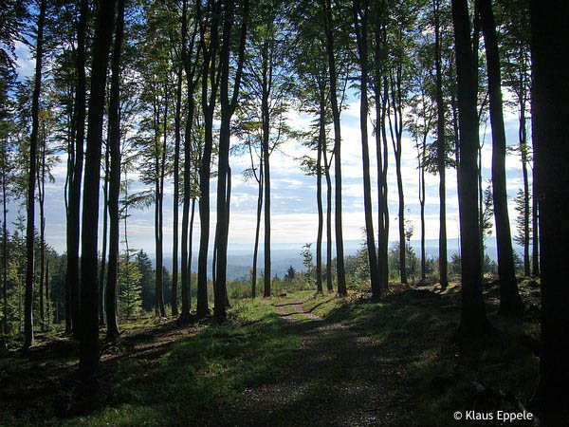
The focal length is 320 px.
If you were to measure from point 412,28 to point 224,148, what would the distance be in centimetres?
1313

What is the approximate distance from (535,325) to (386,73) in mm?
14814

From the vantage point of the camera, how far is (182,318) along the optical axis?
15.0m

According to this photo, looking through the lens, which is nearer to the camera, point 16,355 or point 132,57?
point 16,355

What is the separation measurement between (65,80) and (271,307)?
48.2ft

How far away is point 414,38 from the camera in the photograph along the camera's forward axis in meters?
19.0

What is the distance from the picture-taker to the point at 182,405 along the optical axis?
5547mm

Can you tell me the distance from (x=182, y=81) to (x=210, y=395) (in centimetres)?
1697

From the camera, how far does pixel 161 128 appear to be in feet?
66.8

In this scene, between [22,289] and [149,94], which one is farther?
[22,289]

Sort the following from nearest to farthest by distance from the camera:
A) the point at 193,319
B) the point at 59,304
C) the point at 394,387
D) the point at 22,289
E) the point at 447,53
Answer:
the point at 394,387 → the point at 193,319 → the point at 447,53 → the point at 22,289 → the point at 59,304

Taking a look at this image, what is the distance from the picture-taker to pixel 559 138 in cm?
391

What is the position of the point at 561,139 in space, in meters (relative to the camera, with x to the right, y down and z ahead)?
(3.39, -0.90, 3.90)

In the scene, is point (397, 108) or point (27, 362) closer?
point (27, 362)

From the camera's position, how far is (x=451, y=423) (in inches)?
151

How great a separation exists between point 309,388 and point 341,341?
11.0ft

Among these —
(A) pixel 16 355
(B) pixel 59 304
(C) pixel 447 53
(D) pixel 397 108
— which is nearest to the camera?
(A) pixel 16 355

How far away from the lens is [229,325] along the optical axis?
11883 millimetres

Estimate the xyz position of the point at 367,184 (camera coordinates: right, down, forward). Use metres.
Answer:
(3.84, -1.34, 14.76)

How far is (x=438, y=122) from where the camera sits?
17.7m

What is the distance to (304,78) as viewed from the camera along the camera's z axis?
20.8 m

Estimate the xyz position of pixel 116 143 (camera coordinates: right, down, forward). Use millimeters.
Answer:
(-6636, -2748, 12570)

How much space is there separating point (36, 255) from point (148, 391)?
53344 millimetres
